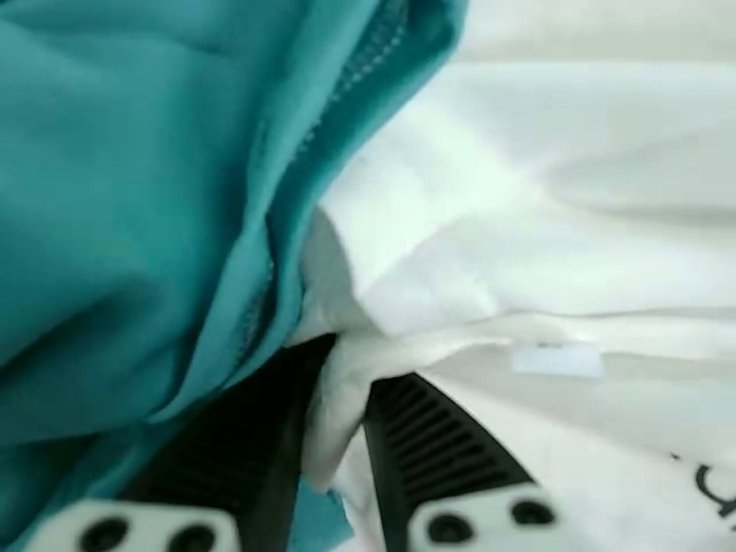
**The teal shirt at pixel x=151, y=173 — depth? A rough figure will do.**
8 cm

**In three-dimensional space, how far apart are the spot at x=407, y=478 and the teal shirt at pixel x=151, y=173? A rough figure will do.**
6 cm

**Tell me how far into the scene the spot at x=278, y=107 sits, measured from the camera. A rough figure will do.**
8 cm

**Distance of the spot at x=108, y=37 from the lens? A rough figure will do.**
8 cm

**Tell me the distance from the viewpoint to the spot at x=213, y=32. A rough figure will do.**
8 cm

